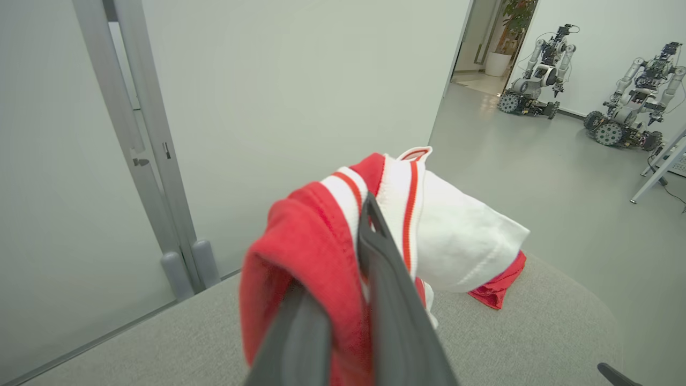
<question>Estimate depth: the surface at column 336, row 90. Report lengths in mm. A rough figure will do. Format: JSON</question>
<answer>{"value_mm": 687}</answer>
<question>Of the surface at column 549, row 358 and the surface at column 100, row 293, which one is farther from the camera? Format: JSON</question>
<answer>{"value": "surface at column 100, row 293"}</answer>
<question>Not the pixel distance, the real one: how far is the surface at column 100, row 293 from the surface at column 148, row 127, in mm? A rough figure will do. Format: JSON</question>
<answer>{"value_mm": 370}</answer>
<question>What's the range from the camera to the surface at column 621, row 128, in mm? A rough figure will do. Format: JSON</question>
<answer>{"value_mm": 2443}</answer>
<question>Tell me whether the surface at column 130, row 121 is closer to the camera than the surface at column 614, row 166. Format: JSON</question>
<answer>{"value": true}</answer>
<question>I'd like the distance from the camera to the surface at column 148, row 127. Report lengths in mm. A rough figure will do. Format: JSON</question>
<answer>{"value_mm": 450}</answer>
<question>Next, the distance between the surface at column 614, row 166 and the surface at column 621, row 128. Report lengths in mm. A rough figure will do. Format: JSON</question>
<answer>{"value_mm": 574}</answer>
